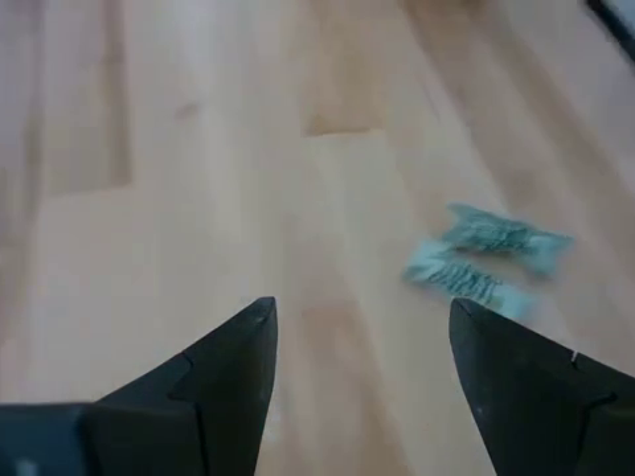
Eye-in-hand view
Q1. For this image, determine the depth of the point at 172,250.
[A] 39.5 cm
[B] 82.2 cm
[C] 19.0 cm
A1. C

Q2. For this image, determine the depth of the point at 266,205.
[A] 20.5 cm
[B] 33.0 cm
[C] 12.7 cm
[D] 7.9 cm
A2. A

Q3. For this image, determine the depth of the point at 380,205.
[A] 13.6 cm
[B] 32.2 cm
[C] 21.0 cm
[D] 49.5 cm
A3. C

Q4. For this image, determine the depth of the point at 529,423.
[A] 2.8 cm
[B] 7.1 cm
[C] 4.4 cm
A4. B

